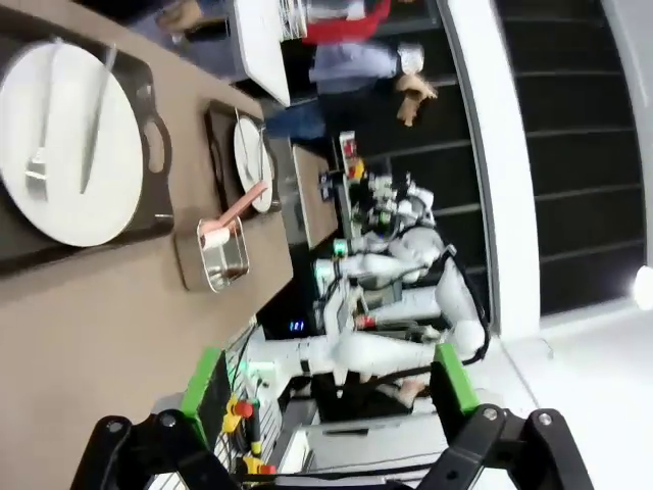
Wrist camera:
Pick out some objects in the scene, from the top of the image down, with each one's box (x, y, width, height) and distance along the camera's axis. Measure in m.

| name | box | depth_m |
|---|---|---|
| dark brown tray | [0, 7, 173, 269] | 0.286 |
| silver fork | [24, 38, 38, 163] | 0.302 |
| white plate | [0, 43, 143, 204] | 0.416 |
| silver knife | [81, 44, 36, 150] | 0.388 |
| dark brown tray | [205, 100, 76, 120] | 0.826 |
| white plate | [234, 116, 38, 97] | 0.985 |
| copper-colored handle utensil | [200, 182, 67, 53] | 0.611 |
| metal container | [175, 218, 74, 75] | 0.707 |
| red emergency stop button | [233, 401, 20, 18] | 0.831 |
| red emergency stop button | [259, 464, 18, 11] | 0.880 |

